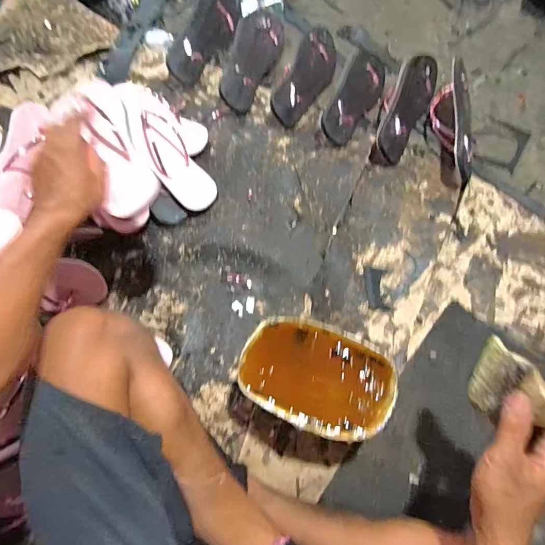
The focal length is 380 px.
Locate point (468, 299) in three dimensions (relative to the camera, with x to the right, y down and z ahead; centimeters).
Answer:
(31.3, 4.3, 60.8)

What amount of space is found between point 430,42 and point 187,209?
63.6 centimetres

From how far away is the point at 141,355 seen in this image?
44.3 centimetres

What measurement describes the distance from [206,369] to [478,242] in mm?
497

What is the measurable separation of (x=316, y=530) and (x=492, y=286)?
447 millimetres

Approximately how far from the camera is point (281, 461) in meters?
0.55

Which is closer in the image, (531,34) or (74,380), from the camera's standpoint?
(74,380)

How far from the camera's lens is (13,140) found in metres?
0.54

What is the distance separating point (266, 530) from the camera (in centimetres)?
45.5

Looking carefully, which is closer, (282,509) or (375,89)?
(282,509)

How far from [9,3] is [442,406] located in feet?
3.79

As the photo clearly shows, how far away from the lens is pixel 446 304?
60.4 cm

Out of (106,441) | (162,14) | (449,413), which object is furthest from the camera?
(162,14)

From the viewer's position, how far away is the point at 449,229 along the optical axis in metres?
0.66

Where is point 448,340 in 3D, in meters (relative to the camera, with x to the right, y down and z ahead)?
(0.266, 0.103, 0.574)

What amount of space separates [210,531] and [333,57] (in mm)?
831

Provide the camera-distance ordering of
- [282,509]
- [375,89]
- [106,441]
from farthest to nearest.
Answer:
[375,89] → [282,509] → [106,441]

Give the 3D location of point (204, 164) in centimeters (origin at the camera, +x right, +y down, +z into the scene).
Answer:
(-12.6, -19.9, 71.0)

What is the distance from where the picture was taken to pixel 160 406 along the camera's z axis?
1.394 ft

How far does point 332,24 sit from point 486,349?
0.79m

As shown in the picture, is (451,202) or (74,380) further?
(451,202)

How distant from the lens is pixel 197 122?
743 mm

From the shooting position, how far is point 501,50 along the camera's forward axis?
2.633ft
